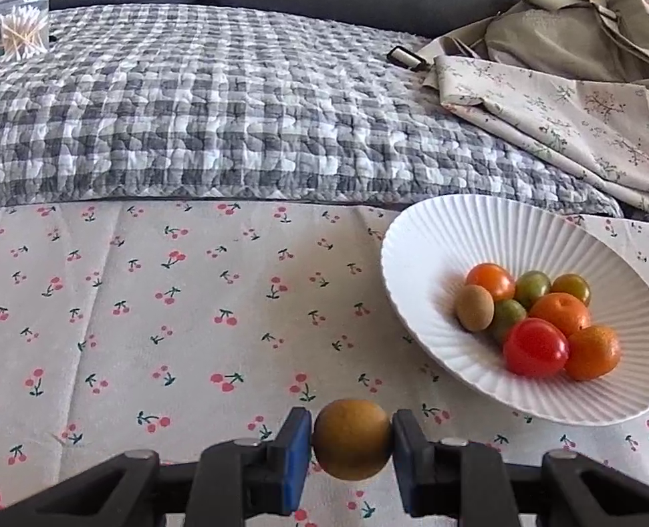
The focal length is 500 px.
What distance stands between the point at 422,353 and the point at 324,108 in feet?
0.806

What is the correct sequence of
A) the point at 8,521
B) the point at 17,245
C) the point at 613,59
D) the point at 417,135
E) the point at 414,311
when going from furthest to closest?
the point at 613,59 → the point at 417,135 → the point at 17,245 → the point at 414,311 → the point at 8,521

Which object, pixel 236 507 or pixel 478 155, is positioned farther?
pixel 478 155

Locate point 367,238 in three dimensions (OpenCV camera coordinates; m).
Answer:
(0.033, -0.020, 0.383)

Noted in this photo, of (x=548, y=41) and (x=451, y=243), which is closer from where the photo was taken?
(x=451, y=243)

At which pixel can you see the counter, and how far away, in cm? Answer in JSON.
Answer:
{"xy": [92, 335], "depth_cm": 27.9}

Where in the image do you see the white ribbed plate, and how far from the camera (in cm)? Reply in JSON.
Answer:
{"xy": [426, 255], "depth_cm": 33.7}

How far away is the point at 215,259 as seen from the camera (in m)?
0.345

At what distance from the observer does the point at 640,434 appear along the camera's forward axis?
265 mm

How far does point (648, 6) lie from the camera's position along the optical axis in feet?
2.006

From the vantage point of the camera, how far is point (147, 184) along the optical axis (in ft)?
1.244

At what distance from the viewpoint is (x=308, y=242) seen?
0.370 metres

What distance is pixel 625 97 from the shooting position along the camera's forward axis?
0.550m

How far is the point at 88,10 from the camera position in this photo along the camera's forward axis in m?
0.679

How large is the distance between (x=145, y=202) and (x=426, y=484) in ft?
1.138

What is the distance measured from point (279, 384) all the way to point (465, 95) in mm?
344

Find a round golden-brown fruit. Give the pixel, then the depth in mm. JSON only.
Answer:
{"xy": [353, 447], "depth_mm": 134}

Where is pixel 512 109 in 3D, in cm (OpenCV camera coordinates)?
(18.7, -15.8, 46.2)

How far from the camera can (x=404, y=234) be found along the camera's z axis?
1.102ft

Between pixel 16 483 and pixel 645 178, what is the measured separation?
62.1 cm
